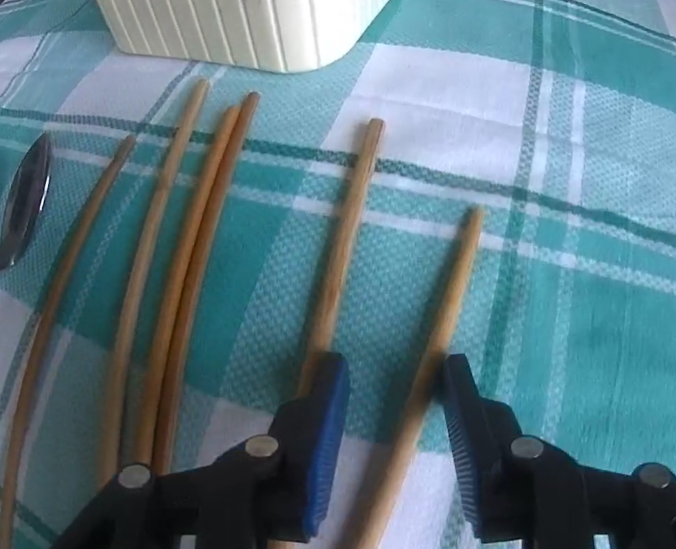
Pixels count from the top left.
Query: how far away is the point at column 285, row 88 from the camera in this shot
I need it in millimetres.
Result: About 182 mm
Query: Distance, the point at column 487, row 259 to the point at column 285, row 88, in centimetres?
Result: About 11.8 cm
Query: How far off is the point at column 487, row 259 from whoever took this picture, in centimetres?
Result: About 13.8 cm
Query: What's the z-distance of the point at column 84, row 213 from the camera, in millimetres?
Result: About 161 mm
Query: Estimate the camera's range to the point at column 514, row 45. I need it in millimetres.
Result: About 183 mm
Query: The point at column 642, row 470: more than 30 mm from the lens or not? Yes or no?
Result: Yes
